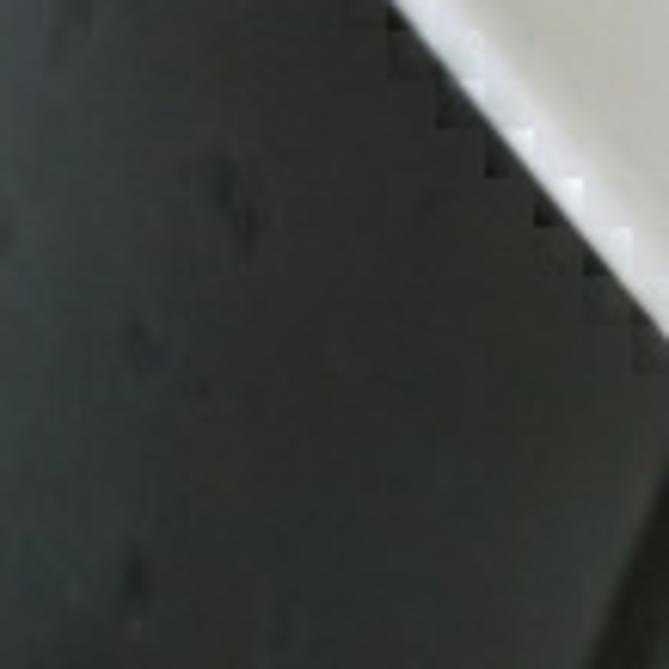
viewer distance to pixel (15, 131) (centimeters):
23.0
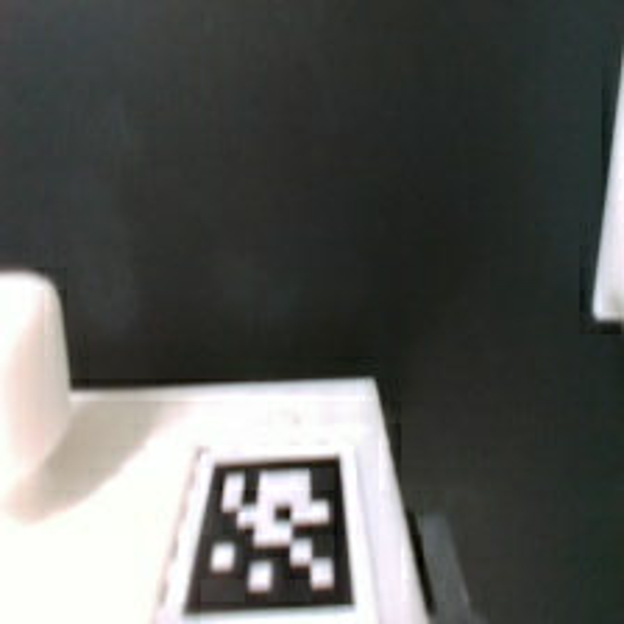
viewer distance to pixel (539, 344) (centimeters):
10.3
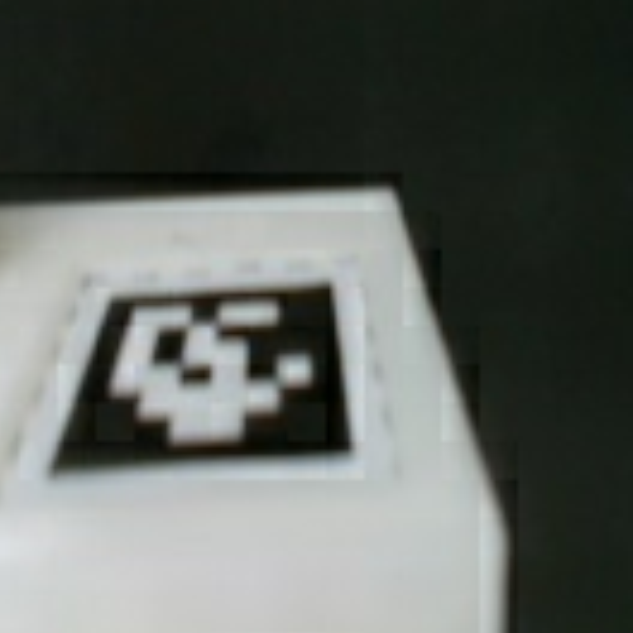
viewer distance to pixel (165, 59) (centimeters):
13.9
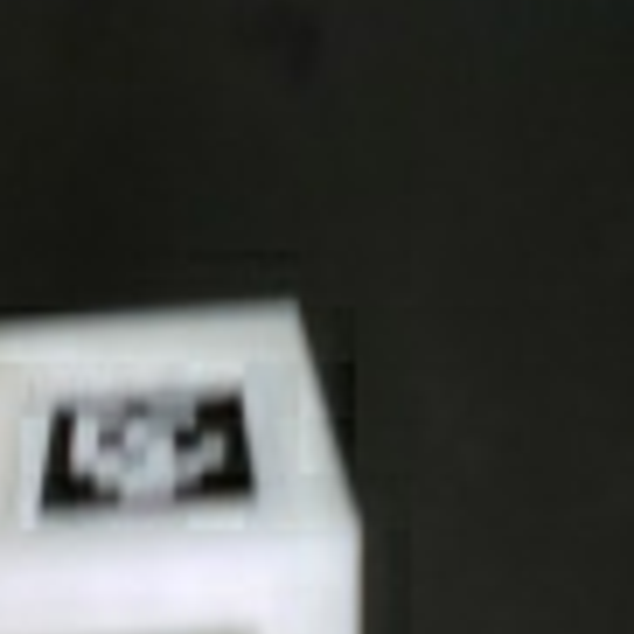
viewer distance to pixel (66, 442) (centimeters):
10.7
